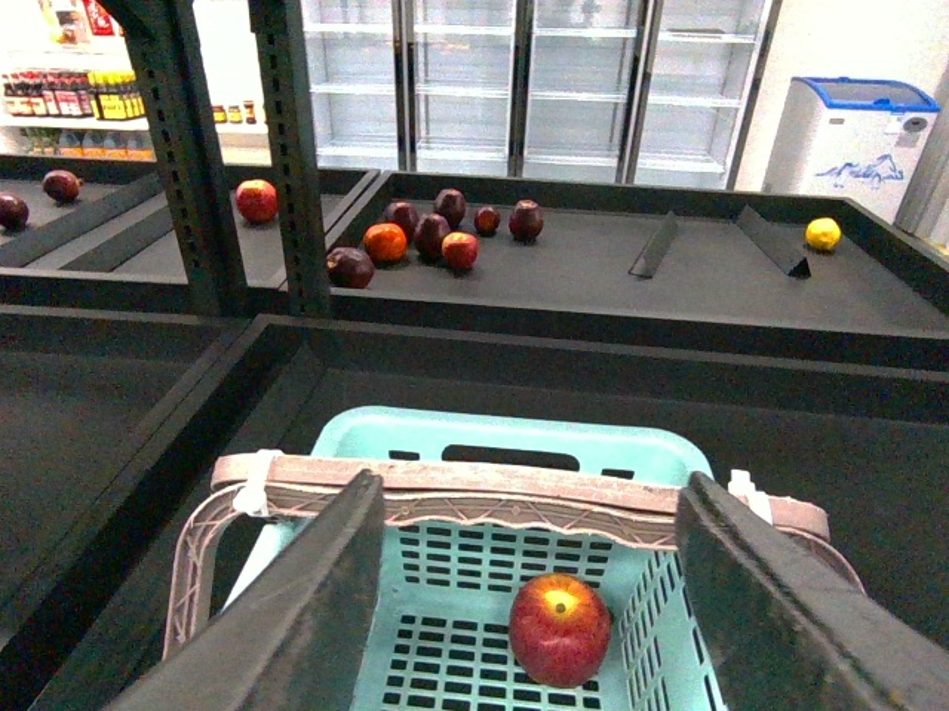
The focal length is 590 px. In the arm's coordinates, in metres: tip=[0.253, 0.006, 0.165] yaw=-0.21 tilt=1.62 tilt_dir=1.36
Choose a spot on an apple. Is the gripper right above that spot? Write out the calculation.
Apple: pixel (559, 628)
Where the gripper would land: below the picture
Offset right in the picture ≈ 0.068 m
Offset up in the picture ≈ 0.220 m
Picture right, in the arm's axes = (cos(yaw), sin(yaw)) = (cos(-0.21), sin(-0.21)) = (0.978, -0.208)
Picture up, in the arm's axes = (-sin(yaw), cos(yaw)) = (0.208, 0.978)
Move = offset right × picture right + offset up × picture up = 0.068 × (0.978, -0.208) + 0.220 × (0.208, 0.978) = (0.112, 0.201) m
New position = tip + move = (0.253, 0.006) + (0.112, 0.201) = (0.365, 0.207) m
Distance to move = √(0.112² + 0.201²) = 0.230 m
Lined up (within 0.02 m)? 0.230 ≥ 0.02, so no
